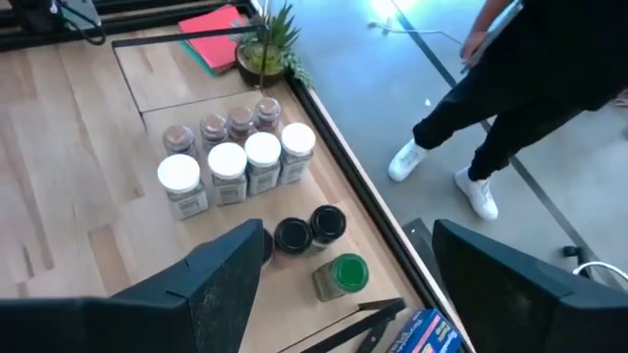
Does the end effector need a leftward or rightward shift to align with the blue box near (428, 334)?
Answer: Right
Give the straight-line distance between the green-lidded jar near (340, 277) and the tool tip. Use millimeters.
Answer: 264 mm
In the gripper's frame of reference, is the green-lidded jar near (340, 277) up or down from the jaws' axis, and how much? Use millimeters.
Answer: 174 mm down
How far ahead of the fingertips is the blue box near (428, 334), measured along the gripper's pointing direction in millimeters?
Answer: 244 mm
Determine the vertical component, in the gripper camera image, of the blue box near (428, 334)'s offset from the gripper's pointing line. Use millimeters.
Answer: 308 mm down
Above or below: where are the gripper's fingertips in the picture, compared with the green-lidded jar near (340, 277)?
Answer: Above
